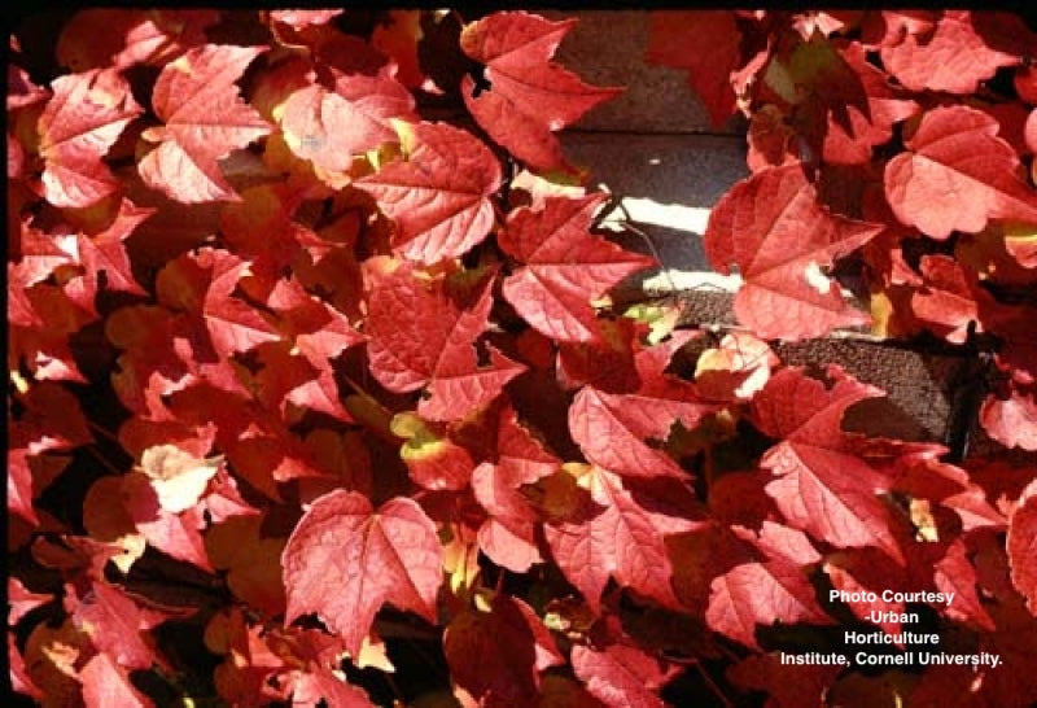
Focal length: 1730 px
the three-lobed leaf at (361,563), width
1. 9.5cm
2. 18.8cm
1. 9.5cm
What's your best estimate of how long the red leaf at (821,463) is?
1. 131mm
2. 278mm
1. 131mm
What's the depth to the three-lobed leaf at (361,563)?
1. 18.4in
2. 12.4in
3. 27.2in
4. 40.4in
4. 40.4in
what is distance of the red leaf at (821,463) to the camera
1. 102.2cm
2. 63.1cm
1. 102.2cm
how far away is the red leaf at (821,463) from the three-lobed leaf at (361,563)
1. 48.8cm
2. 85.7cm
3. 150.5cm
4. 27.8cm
4. 27.8cm
